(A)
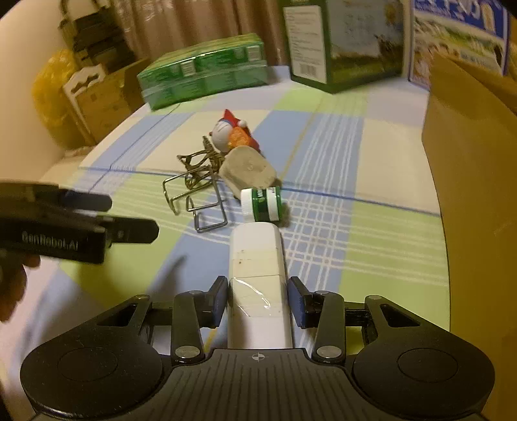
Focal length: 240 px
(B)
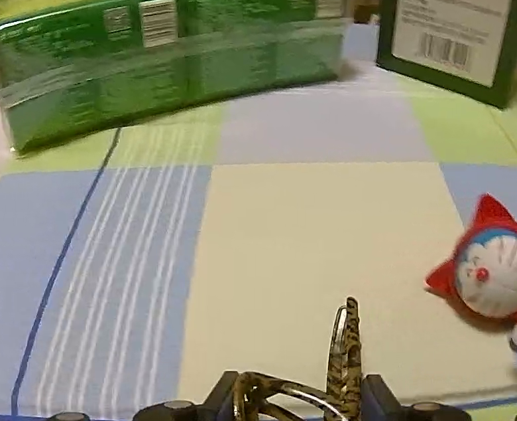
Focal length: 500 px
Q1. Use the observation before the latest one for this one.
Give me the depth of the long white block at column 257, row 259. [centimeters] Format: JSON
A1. {"result_cm": 15.1}

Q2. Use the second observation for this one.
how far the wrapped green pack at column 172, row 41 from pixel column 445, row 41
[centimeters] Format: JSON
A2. {"result_cm": 22.1}

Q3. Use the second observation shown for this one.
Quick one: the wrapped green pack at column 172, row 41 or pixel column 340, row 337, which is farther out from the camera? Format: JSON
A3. {"result": "wrapped green pack at column 172, row 41"}

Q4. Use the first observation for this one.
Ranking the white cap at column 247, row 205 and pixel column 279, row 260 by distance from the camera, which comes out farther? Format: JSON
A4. {"result": "white cap at column 247, row 205"}

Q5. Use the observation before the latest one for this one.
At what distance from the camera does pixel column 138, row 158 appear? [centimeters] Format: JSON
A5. {"result_cm": 33.5}

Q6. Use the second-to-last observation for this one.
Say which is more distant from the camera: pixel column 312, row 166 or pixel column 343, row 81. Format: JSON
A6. {"result": "pixel column 343, row 81"}

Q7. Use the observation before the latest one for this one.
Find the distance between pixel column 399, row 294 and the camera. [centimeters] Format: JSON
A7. {"result_cm": 14.9}

